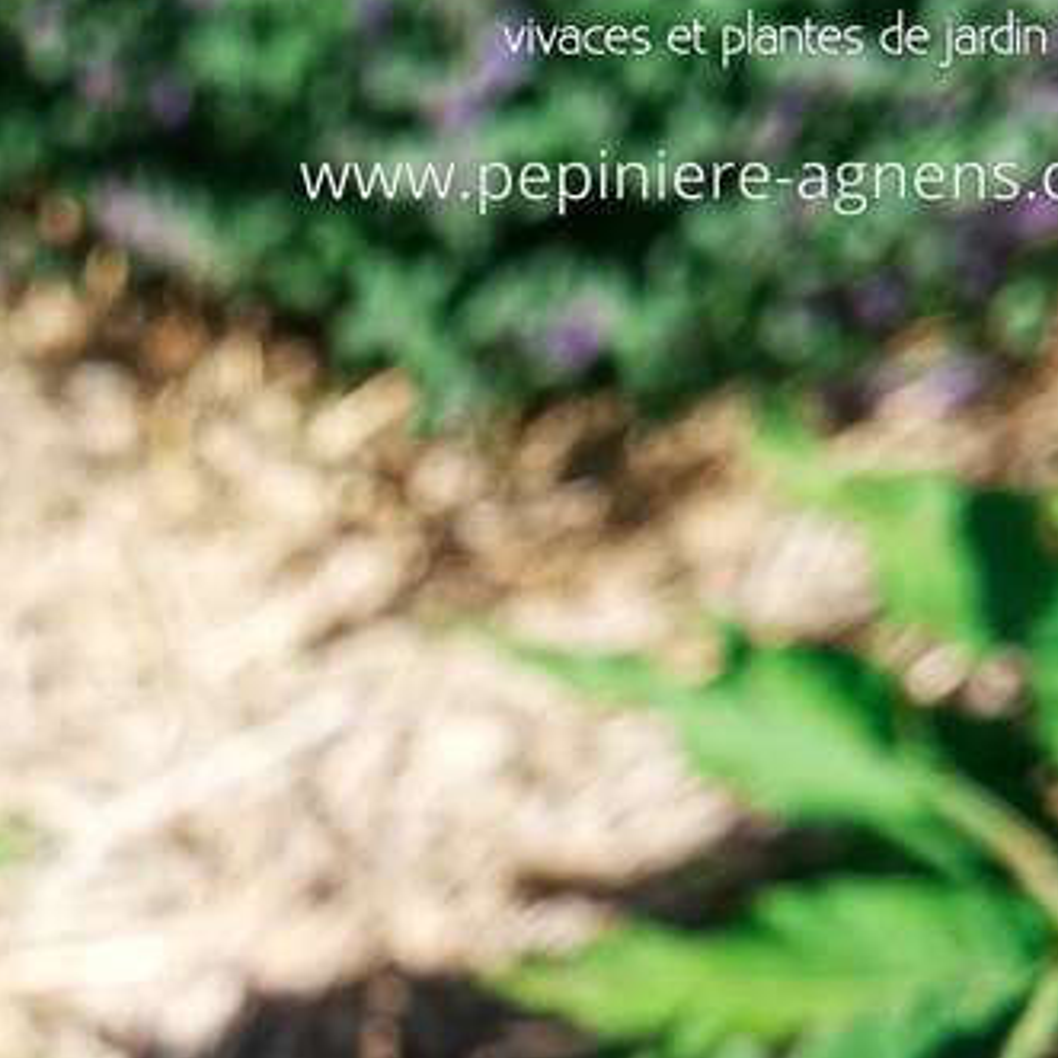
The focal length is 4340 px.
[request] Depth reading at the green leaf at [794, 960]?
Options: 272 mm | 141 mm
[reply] 272 mm
